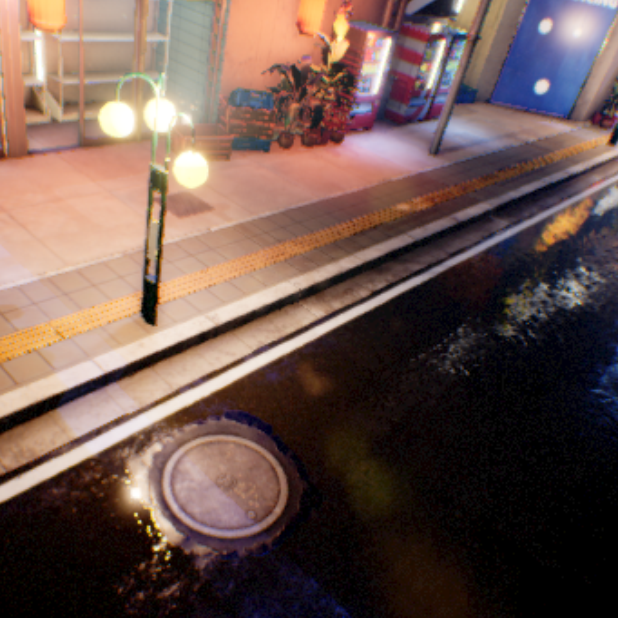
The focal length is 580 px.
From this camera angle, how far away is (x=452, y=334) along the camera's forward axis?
295 inches

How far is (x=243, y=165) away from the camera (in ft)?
33.3

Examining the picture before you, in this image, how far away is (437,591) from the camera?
441 centimetres

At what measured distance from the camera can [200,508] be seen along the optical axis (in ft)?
14.9

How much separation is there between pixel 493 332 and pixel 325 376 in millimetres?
2744

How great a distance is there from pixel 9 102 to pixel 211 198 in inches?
120

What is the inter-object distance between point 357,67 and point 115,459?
9848mm

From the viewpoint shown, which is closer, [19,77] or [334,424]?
[334,424]

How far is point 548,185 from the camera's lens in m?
13.1

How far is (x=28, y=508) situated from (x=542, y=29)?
1845 cm

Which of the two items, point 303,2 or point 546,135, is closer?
point 303,2

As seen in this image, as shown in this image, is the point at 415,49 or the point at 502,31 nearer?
the point at 415,49

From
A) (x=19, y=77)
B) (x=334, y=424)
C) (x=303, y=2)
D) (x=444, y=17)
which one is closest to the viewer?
(x=334, y=424)

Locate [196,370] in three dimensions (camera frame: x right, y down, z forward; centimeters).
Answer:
(-115, 64, 583)

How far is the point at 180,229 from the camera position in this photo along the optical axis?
25.6ft

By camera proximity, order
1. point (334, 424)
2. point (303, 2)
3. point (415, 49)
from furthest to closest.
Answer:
point (415, 49) > point (303, 2) > point (334, 424)

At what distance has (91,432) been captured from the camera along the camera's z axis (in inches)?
193

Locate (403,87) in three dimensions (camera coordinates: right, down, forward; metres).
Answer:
(2.20, -5.20, 14.02)

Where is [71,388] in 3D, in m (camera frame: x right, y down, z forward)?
(-2.10, 0.71, 5.01)

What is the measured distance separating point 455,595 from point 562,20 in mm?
17601

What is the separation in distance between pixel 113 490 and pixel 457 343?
4.56 metres

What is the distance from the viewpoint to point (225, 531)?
4.41 metres

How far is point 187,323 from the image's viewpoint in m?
6.12
